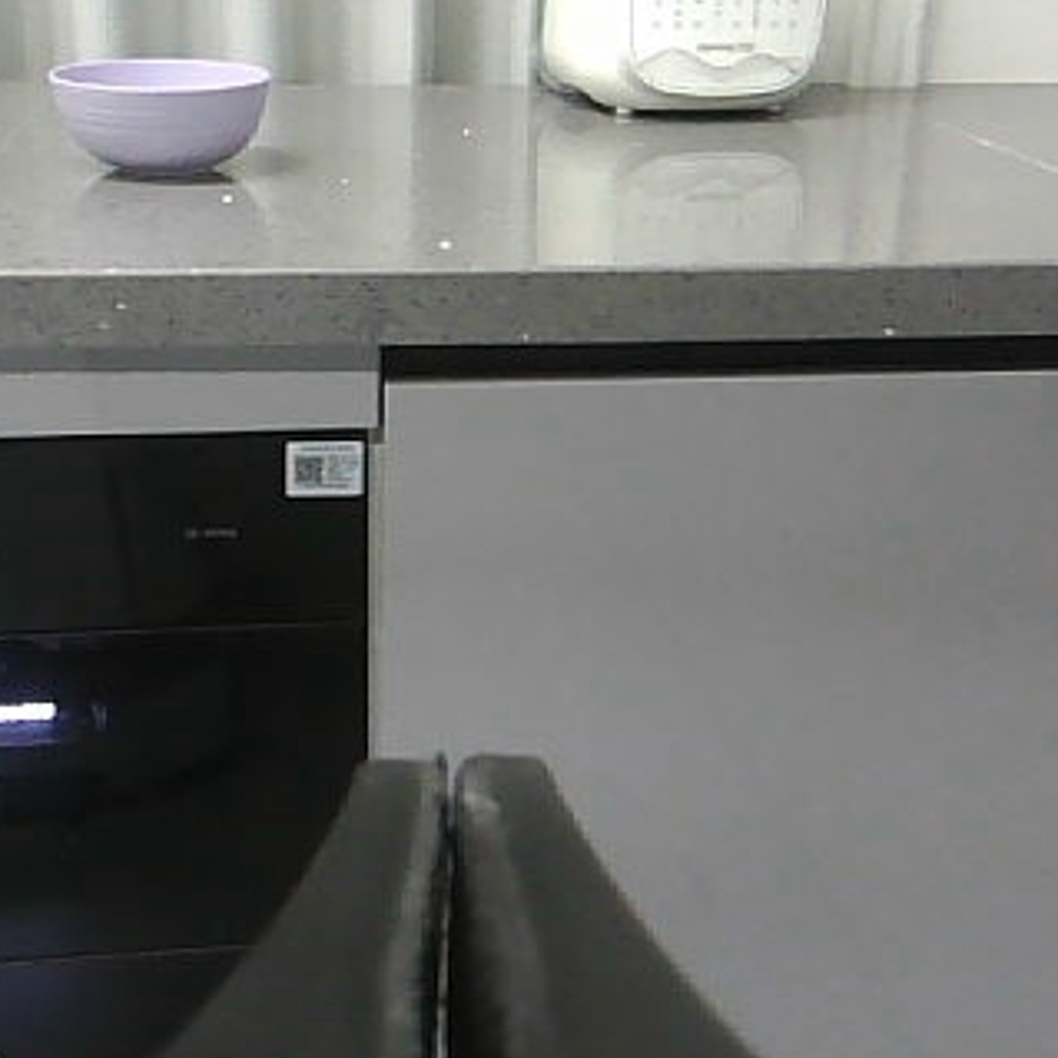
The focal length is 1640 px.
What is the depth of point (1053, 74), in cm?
147.2
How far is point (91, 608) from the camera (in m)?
0.869
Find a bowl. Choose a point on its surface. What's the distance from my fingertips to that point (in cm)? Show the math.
Where the fingertips would meet: pixel (460, 877), depth ≈ 12.0 cm
Bowl: pixel (144, 114), depth ≈ 95.6 cm
Ahead = object depth − fingertip depth = 95.6 − 12.0 = 83.6 cm
Right of the fingertips ≈ -18.3 cm
Down from the fingertips ≈ -23.5 cm
Total distance = √(ahead² + right² + down²) = √(83.6² + (-18.3)² + (-23.5)²) = 88.7 cm
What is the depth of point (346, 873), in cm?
9.7
